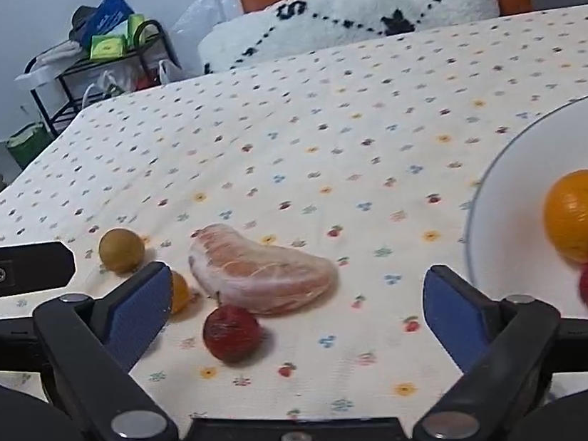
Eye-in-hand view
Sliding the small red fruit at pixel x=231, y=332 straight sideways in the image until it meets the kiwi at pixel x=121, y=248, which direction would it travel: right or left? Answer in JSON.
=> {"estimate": "left"}
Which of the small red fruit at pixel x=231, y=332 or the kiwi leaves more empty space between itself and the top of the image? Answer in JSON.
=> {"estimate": "the small red fruit"}
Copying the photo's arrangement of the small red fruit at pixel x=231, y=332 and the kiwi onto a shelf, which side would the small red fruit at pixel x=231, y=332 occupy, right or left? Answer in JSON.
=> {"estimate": "right"}
